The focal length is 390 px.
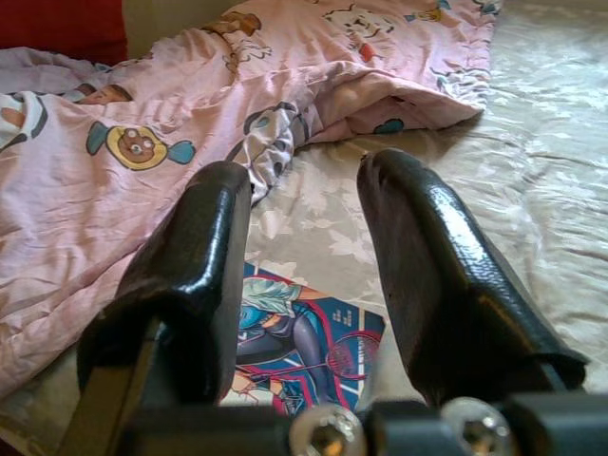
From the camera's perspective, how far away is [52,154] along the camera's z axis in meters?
0.451

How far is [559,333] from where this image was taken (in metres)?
0.367

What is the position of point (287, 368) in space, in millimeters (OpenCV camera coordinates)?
(-13, 121, 321)

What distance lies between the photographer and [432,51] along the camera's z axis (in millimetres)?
806

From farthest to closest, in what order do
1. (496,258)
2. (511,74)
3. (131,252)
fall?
1. (511,74)
2. (131,252)
3. (496,258)

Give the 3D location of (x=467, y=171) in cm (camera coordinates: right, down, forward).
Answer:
(23.8, -7.7, 54.6)

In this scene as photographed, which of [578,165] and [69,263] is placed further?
[578,165]

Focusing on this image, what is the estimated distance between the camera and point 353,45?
80.8 centimetres

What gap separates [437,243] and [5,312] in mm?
415

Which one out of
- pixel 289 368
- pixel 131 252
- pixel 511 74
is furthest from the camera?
pixel 511 74

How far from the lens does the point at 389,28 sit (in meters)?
0.897

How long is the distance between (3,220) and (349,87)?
0.453 metres

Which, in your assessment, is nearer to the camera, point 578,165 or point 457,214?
point 457,214

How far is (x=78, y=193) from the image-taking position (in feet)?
1.446

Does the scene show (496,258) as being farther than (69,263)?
No

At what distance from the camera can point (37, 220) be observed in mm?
405

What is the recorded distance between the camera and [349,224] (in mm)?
458

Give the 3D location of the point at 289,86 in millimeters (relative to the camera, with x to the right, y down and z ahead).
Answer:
(-19, -192, 528)

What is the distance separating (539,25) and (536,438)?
48.31 inches

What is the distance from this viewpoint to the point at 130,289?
0.067 meters

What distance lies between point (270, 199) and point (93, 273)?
211 millimetres

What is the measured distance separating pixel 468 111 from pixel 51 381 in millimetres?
634

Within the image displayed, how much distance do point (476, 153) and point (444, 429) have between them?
598 mm
